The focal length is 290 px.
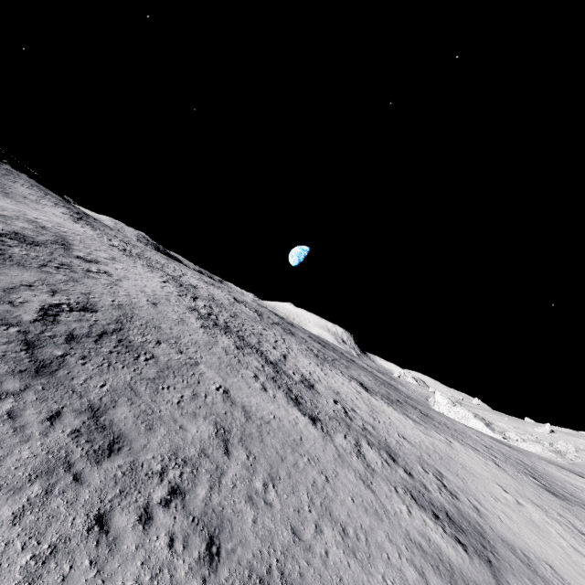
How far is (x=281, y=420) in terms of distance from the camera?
16.3 metres

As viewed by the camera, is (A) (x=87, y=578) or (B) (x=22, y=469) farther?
(B) (x=22, y=469)

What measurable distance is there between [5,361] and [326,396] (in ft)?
68.2

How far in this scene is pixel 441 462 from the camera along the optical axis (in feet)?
74.5

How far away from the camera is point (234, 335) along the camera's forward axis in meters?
29.1

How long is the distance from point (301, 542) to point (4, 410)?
31.4ft

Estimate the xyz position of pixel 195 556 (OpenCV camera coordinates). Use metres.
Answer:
(-2.41, 6.53, 7.24)

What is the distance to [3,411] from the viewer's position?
8109mm

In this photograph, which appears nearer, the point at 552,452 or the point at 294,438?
the point at 294,438

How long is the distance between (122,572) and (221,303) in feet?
129

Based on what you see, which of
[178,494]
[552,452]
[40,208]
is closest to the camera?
[178,494]

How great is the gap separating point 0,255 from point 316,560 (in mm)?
22637

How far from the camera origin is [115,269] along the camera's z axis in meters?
29.8

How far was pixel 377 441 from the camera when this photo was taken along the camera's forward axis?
66.8ft

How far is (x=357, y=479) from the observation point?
1447 cm

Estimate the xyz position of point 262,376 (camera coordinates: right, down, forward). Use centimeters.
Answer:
(-220, 619, 2166)

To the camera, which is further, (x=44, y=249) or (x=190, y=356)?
(x=44, y=249)

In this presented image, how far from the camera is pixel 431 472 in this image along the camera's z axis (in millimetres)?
19844

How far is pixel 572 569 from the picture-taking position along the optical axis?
1578 cm

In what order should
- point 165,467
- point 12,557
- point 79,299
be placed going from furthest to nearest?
point 79,299
point 165,467
point 12,557

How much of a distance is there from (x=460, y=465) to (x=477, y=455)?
304 inches

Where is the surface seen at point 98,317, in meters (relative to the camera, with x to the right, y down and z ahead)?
(-10.96, 1.42, 16.50)

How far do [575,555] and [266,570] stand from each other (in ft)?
70.7
